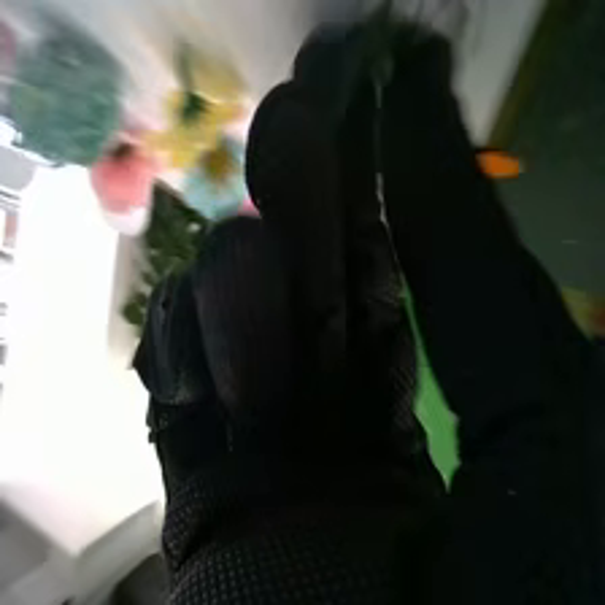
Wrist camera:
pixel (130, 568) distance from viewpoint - 2.87 metres
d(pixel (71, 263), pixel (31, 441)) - 0.91 metres
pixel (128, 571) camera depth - 2.85 metres
